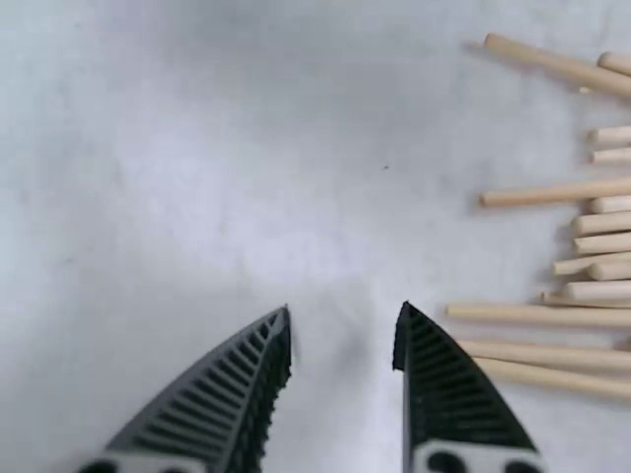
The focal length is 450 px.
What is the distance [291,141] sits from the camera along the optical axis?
0.144 meters

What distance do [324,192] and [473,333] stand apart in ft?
0.206

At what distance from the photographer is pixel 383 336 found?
139 millimetres

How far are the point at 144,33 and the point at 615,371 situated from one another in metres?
0.179

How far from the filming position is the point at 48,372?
0.143 m

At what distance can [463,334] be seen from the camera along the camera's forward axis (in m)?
0.138

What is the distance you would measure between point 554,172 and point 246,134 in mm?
97

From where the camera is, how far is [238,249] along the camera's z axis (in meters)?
0.142

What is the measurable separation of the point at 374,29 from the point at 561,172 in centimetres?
7.4

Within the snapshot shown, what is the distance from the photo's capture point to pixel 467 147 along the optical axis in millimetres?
141

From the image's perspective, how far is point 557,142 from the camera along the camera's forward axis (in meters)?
0.139

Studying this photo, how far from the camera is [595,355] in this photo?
0.430 feet

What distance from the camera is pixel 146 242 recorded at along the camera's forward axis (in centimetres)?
14.4

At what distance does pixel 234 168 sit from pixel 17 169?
7.2 cm

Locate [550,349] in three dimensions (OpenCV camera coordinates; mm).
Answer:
(72, 35, 133)

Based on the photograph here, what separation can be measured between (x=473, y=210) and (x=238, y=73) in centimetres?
8.7

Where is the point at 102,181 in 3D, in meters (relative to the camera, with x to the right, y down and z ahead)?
(-0.066, -0.016, 0.146)

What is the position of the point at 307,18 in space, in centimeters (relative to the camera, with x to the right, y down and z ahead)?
(0.0, -6.9, 14.6)
